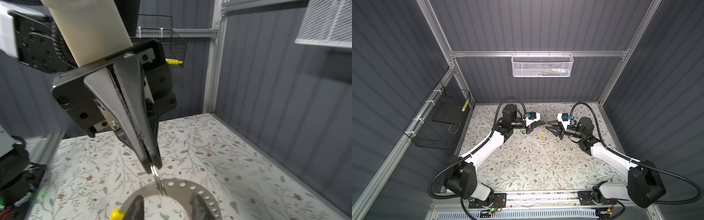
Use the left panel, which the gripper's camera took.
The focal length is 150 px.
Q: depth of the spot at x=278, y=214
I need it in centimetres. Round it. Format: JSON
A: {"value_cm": 38}
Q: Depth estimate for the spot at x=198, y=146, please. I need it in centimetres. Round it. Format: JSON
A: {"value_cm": 60}
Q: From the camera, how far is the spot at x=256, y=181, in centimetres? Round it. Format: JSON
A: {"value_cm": 46}
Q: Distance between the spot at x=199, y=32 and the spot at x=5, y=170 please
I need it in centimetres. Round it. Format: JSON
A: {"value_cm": 76}
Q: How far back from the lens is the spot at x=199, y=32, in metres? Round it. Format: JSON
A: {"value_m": 0.70}
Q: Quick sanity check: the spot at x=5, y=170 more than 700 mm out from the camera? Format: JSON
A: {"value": false}
